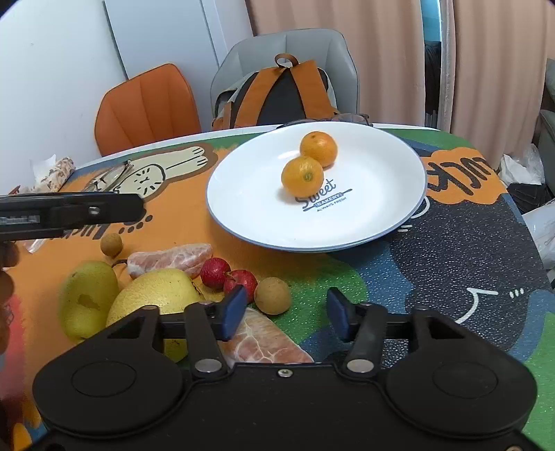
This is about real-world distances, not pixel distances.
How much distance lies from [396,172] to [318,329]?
0.164 m

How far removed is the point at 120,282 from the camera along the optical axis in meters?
0.222

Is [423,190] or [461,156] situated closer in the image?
[423,190]

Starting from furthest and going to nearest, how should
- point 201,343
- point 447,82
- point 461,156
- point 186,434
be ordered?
point 447,82, point 461,156, point 201,343, point 186,434

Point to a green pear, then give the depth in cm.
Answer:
(86, 298), 14.0 cm

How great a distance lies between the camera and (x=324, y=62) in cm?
61.3

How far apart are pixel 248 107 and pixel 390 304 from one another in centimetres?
61.4

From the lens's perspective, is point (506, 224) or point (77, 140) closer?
point (506, 224)

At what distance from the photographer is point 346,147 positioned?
0.930 ft

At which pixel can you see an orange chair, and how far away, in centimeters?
(145, 107), 90.6 centimeters

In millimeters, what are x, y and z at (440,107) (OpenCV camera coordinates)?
(922, -720, 1211)

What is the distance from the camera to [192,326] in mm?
77

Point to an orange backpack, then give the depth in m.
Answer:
[281, 93], 0.612 m

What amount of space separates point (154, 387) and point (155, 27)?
1.236 metres

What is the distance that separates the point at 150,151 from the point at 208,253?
0.372 m

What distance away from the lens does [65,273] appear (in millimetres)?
246

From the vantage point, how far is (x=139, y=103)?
88.8cm

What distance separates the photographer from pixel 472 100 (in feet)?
3.483

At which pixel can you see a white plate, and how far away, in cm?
[364, 194], 24.4 cm

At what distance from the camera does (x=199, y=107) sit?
0.984 metres

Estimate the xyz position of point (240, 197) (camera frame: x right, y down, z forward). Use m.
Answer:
(-0.043, -0.030, 0.251)
